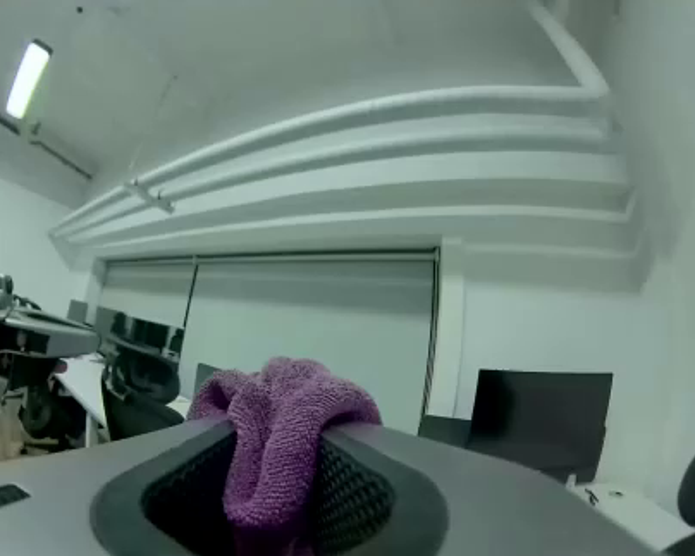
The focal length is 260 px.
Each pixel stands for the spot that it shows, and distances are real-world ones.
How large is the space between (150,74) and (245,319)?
2467mm

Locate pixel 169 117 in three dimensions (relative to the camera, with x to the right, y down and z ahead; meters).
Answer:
(-1.799, -1.779, 2.088)

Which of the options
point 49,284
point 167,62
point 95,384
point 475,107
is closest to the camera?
point 475,107

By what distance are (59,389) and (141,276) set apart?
4.468ft

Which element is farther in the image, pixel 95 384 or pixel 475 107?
pixel 95 384

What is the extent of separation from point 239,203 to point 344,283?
816 millimetres

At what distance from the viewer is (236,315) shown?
5.415ft

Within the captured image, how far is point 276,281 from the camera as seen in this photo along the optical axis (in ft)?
5.413

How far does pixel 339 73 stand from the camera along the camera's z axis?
5.526ft

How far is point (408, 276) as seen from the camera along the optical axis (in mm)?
1464

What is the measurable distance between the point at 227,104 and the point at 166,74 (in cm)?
68.2

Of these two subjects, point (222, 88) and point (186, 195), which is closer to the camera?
point (186, 195)

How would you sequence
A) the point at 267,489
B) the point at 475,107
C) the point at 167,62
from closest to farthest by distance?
1. the point at 267,489
2. the point at 475,107
3. the point at 167,62

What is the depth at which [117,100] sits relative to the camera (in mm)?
1736

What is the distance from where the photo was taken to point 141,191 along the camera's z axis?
128.1 centimetres

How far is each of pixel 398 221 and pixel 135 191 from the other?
1597 millimetres

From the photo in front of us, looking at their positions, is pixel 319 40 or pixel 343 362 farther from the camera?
pixel 319 40

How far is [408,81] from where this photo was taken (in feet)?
4.936

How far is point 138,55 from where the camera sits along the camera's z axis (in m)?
1.387

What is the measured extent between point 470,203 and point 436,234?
9.45 inches

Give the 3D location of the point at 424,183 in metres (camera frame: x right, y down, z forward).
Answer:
(0.377, -0.446, 1.241)

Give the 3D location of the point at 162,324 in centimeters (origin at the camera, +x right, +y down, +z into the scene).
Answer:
(-152.5, 40.2, 178.5)

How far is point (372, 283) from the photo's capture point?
1.502 metres
